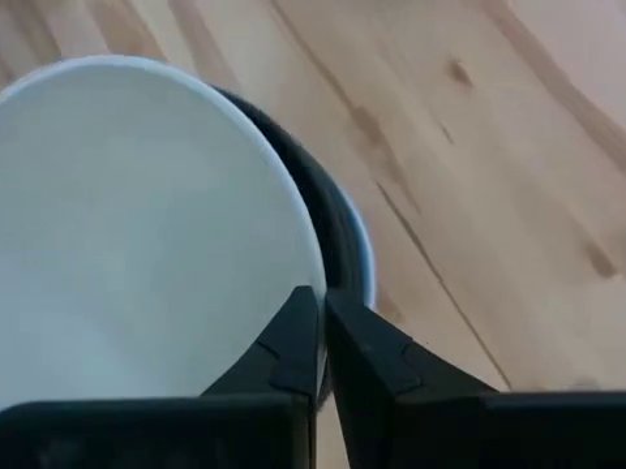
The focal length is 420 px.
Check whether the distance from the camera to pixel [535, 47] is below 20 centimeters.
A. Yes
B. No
B
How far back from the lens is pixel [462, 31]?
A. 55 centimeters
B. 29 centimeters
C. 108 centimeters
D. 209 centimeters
B
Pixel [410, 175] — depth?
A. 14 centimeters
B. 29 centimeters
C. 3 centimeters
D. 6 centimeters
B
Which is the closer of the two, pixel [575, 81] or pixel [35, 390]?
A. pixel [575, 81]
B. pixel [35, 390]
B
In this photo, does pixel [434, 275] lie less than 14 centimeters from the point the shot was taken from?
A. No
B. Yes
A
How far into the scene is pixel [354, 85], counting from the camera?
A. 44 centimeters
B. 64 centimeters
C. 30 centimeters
C
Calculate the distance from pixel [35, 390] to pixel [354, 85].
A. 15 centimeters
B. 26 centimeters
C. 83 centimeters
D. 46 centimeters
B
